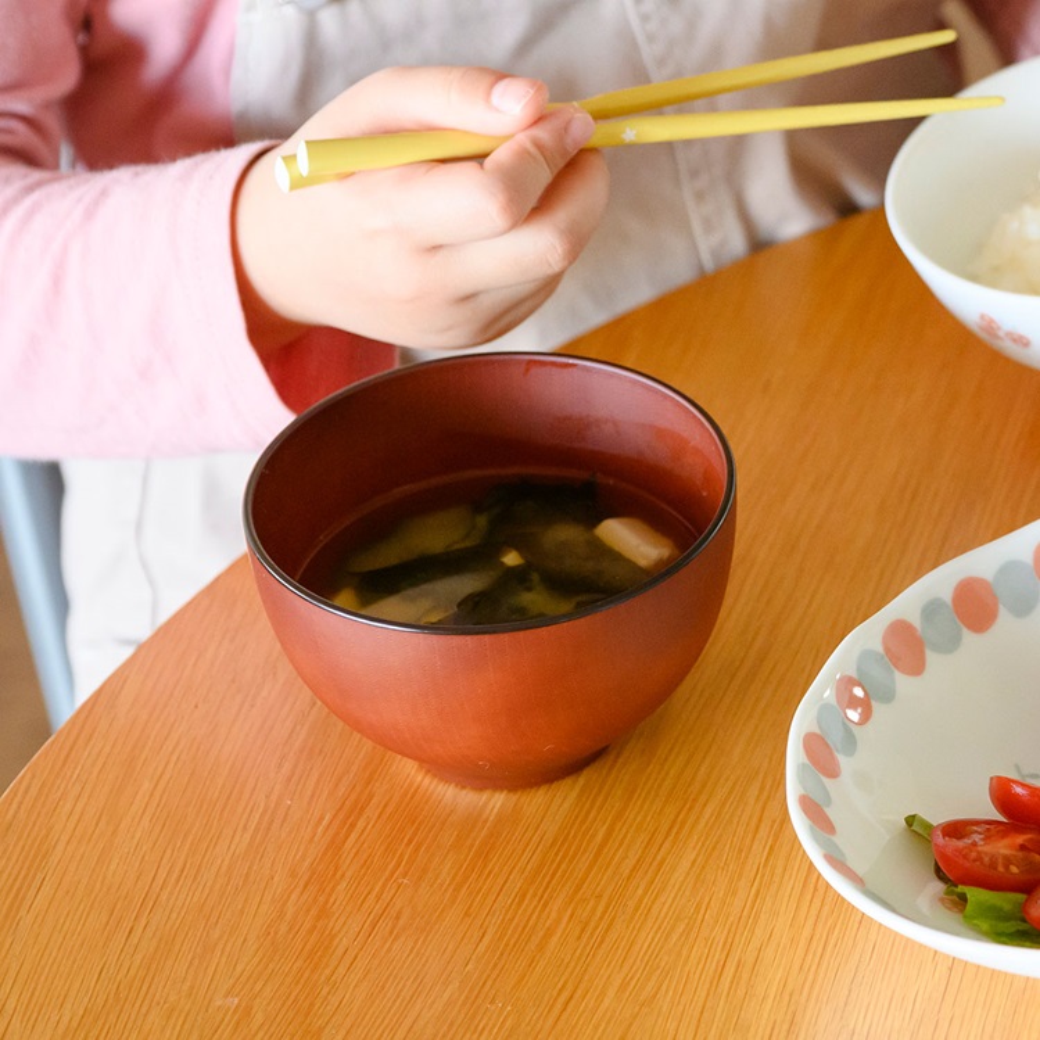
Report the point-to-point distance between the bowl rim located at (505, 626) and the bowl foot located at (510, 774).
5.2 cm

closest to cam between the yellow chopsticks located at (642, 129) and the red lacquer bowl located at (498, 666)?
the red lacquer bowl

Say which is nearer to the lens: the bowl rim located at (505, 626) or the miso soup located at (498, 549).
the bowl rim

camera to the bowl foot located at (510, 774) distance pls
42.9 cm

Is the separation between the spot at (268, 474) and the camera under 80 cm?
yes

